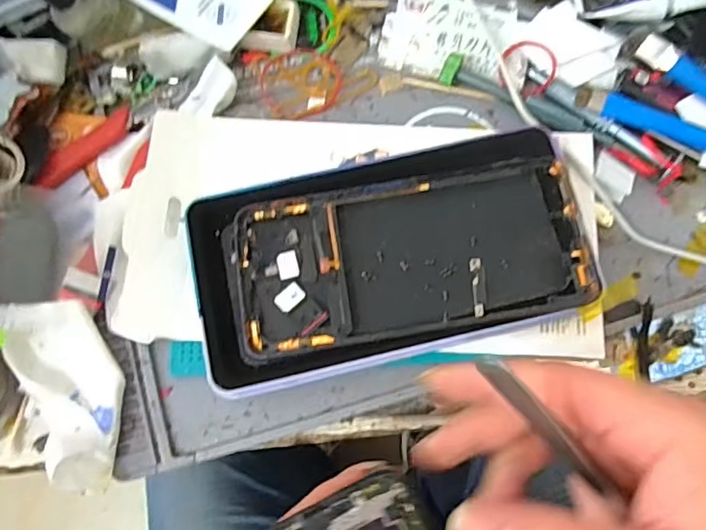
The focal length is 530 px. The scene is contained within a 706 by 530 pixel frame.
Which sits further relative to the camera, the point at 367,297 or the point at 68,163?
the point at 68,163

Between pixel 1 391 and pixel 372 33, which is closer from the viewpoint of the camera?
pixel 1 391

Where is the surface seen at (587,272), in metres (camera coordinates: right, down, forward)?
(0.111, 0.004, 0.241)

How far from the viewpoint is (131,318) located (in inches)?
10.52

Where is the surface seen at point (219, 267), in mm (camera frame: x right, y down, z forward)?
(-64, 1, 261)

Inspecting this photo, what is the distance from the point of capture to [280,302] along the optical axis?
0.26 metres

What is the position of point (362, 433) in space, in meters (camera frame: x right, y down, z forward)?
(0.006, 0.083, 0.263)

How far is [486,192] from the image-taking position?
0.26 m

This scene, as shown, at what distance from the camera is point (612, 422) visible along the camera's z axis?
165 mm

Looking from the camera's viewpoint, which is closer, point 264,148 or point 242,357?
point 242,357

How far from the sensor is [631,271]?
0.877ft

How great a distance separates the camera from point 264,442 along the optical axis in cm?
26.2

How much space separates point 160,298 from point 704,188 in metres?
0.29

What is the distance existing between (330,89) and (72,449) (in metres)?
0.22

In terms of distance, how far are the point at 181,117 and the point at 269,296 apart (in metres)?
0.11

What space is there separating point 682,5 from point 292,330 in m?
0.27

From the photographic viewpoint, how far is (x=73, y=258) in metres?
0.27

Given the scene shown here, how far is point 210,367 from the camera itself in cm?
24.3

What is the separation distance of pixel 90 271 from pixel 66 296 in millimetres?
16

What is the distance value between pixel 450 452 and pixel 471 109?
186mm

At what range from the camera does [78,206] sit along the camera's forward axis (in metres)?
0.28
